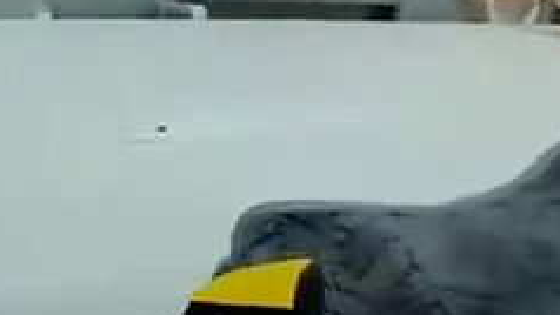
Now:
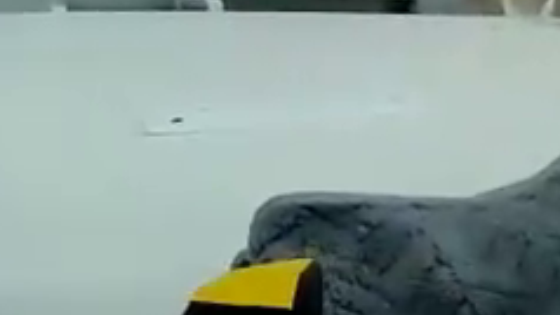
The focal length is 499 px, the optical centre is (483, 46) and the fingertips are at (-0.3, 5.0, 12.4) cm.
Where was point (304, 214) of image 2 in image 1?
[285, 221]
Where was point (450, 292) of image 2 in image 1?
[424, 295]
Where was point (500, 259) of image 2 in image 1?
[472, 263]
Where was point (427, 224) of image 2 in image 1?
[402, 231]
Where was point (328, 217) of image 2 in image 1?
[307, 223]
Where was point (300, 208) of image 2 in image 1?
[280, 215]
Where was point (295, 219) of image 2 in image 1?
[276, 226]
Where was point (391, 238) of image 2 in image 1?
[368, 244]
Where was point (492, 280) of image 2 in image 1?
[465, 284]
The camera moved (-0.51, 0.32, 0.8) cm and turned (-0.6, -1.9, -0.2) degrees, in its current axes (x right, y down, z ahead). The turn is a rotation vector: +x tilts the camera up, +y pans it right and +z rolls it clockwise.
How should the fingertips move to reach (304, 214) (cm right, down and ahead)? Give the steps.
Match in image 1: (285, 221)
Lens distortion: too large to triangulate
Depth: about 17.9 cm
Right of the camera: about -7.0 cm
Down from the camera: about 6.6 cm
From the fingertips = (right, down, depth) - fingertips = (-7.0, 6.6, 17.9) - (-0.3, 5.0, 12.4) = (-6.7, 1.6, 5.5) cm
Between the fingers? no
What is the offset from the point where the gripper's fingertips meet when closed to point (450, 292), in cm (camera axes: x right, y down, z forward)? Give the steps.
Match in image 1: (424, 295)
Lens distortion: too large to triangulate
Depth: about 15.3 cm
Right of the camera: about -1.1 cm
Down from the camera: about 8.3 cm
From the fingertips = (right, down, depth) - fingertips = (-1.1, 8.3, 15.3) - (-0.3, 5.0, 12.4) = (-0.8, 3.3, 2.9) cm
Between the fingers? no
